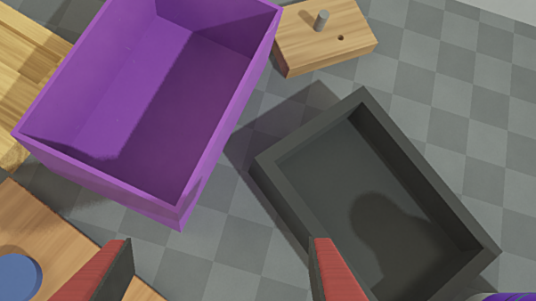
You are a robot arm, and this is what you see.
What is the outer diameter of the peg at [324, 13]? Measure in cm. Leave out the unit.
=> 0.7
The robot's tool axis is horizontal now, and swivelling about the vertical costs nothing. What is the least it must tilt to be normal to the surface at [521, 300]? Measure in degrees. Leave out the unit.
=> 0
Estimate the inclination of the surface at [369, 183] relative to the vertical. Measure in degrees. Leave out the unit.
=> 90
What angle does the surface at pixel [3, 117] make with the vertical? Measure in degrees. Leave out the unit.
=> 90
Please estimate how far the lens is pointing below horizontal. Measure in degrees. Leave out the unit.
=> 69
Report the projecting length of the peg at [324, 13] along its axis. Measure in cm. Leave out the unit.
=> 1.5
